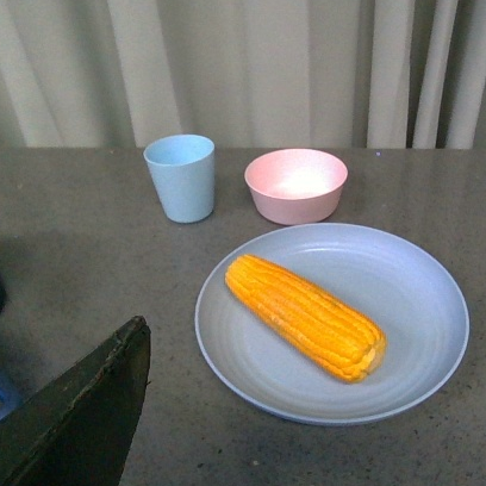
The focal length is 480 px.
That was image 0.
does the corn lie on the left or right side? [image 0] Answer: right
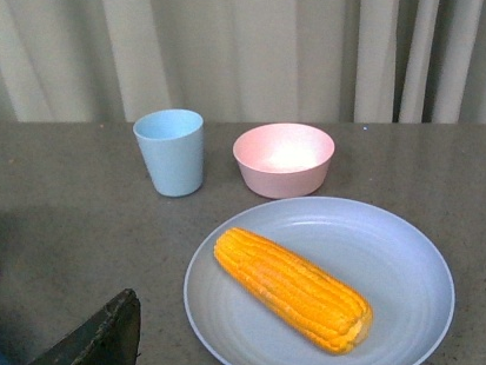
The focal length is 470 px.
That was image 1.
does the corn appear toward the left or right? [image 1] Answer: right
